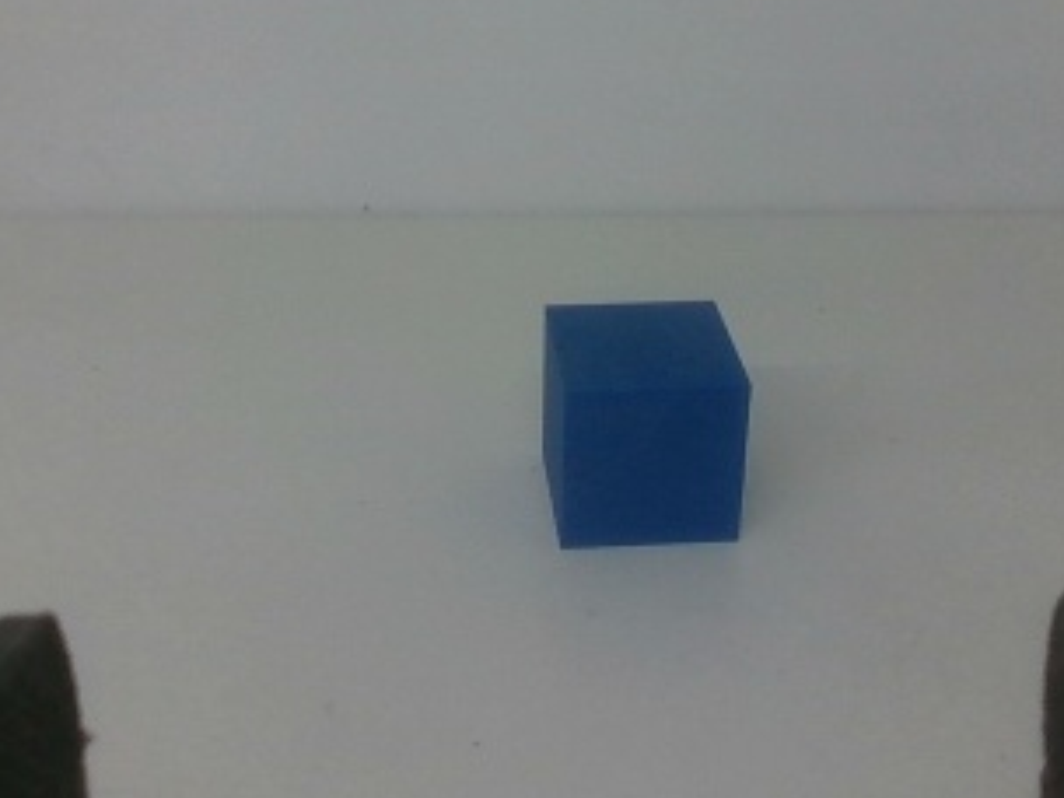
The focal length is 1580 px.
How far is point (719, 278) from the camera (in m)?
0.598
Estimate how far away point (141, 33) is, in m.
0.617
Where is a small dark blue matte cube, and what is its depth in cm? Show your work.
Pixel: (645, 383)
Edges: (645, 306), (645, 544)
Size in the image = 544 - 306 = 238 px
Real size: about 6.7 cm
Depth = focal length * real size / size in the image = 1580 * 6.7 / 238 = 44.5 cm
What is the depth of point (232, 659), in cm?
39.6
